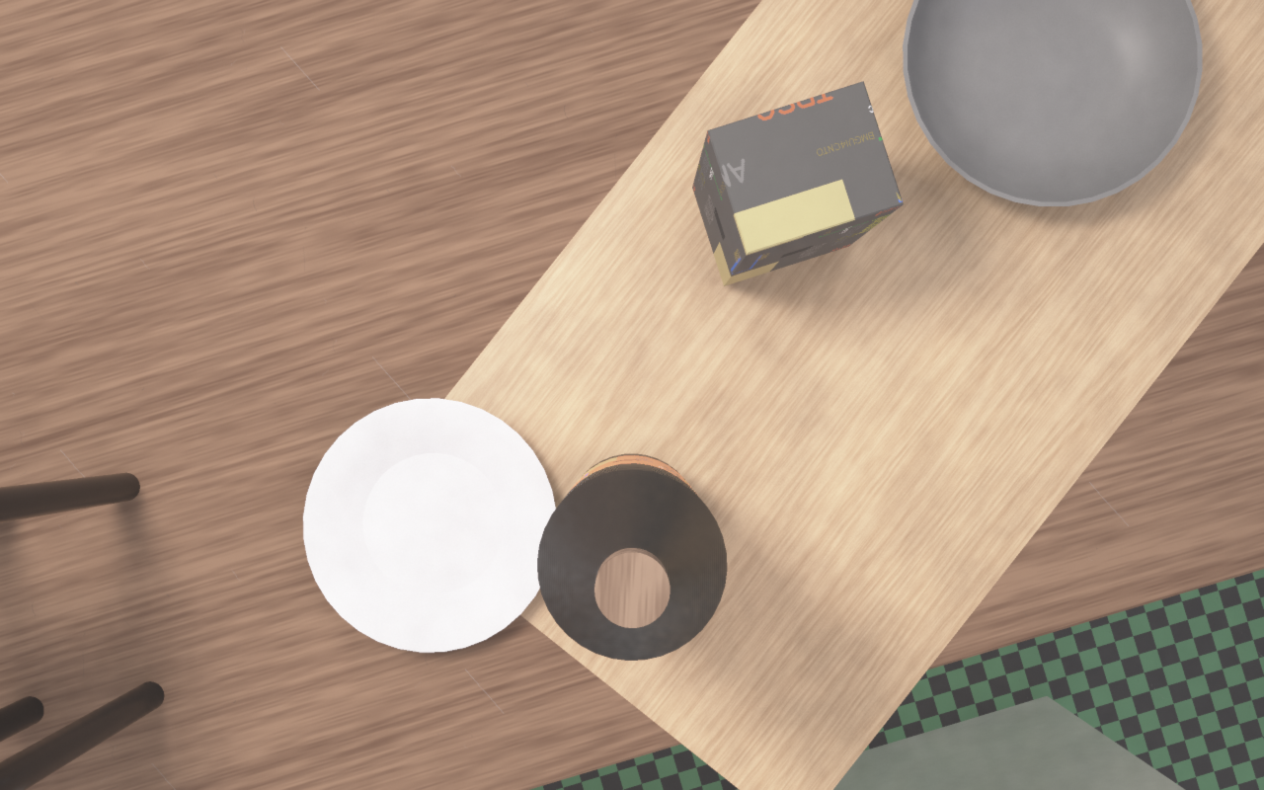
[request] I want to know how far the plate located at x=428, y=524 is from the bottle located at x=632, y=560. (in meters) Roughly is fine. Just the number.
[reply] 0.33
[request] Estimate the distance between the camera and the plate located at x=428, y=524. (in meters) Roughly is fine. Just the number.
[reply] 0.78
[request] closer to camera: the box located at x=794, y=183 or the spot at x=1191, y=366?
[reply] box located at x=794, y=183
